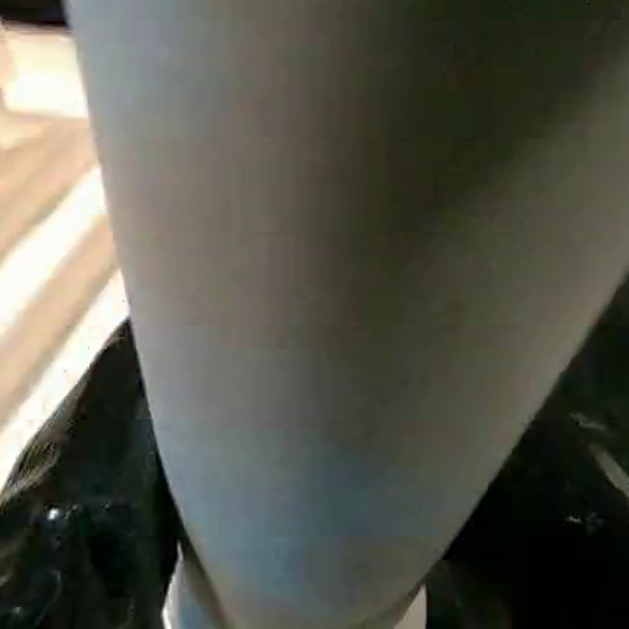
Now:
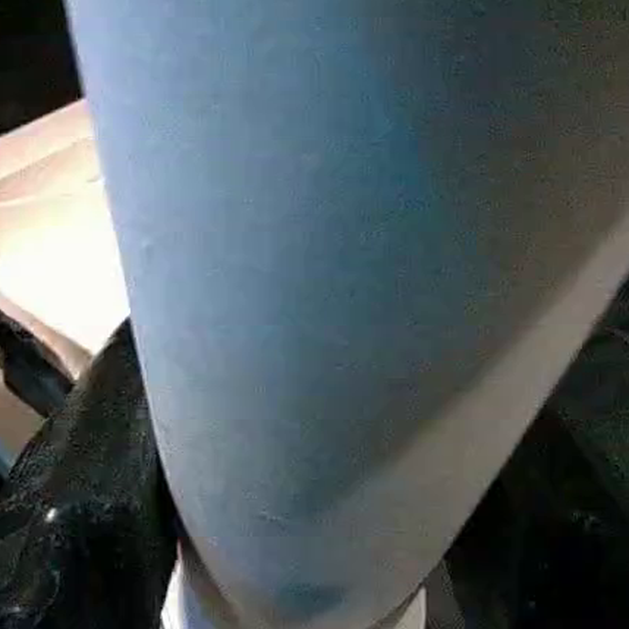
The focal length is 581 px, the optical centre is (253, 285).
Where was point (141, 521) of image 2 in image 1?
on the gripper
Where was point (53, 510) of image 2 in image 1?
on the gripper
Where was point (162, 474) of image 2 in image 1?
on the gripper
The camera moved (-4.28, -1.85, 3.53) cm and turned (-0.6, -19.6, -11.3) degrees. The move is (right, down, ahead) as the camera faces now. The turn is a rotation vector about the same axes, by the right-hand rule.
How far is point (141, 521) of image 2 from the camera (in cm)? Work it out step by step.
Match in image 1: it moves with the camera, so can't triangulate
Estimated depth ≈ 7.0 cm
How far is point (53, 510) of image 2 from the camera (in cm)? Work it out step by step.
Match in image 1: it moves with the camera, so can't triangulate
Estimated depth ≈ 6.6 cm
